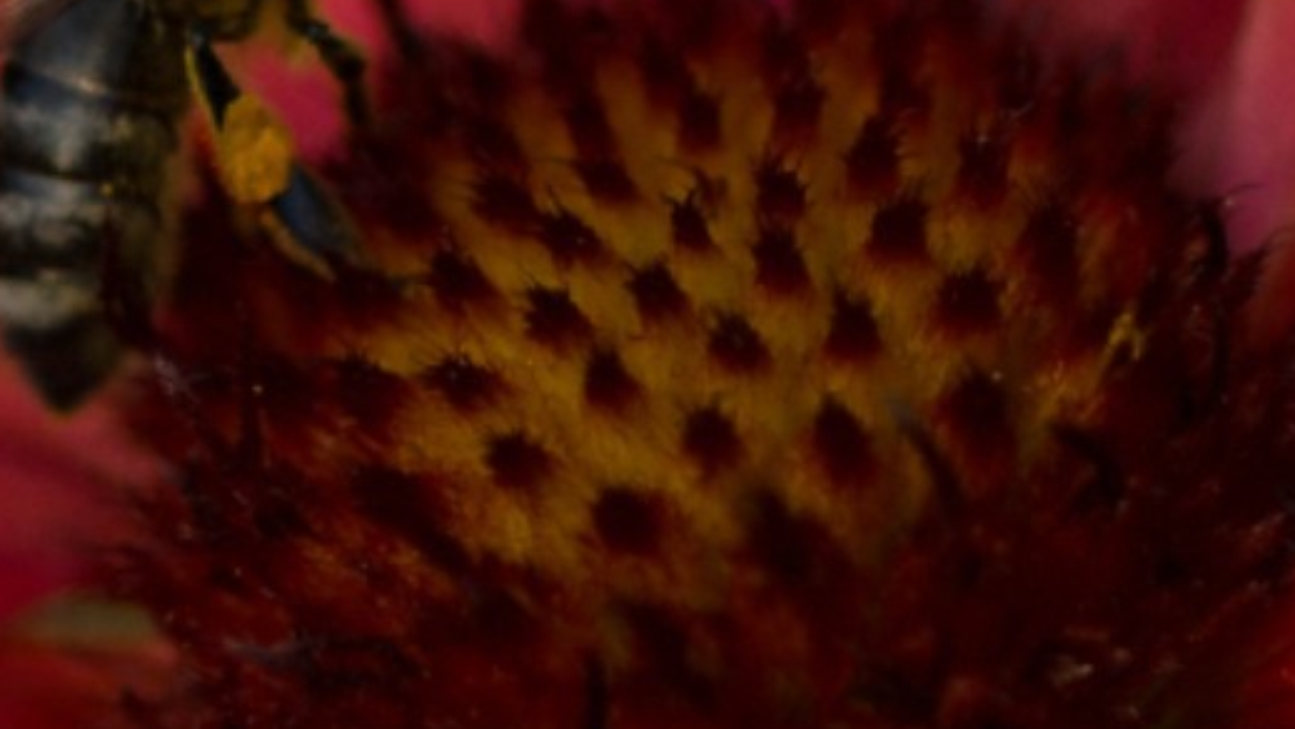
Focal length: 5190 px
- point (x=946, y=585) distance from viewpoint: 0.09 m
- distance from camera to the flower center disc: 0.09 m
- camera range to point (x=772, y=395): 0.09 m
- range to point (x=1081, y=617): 0.09 m
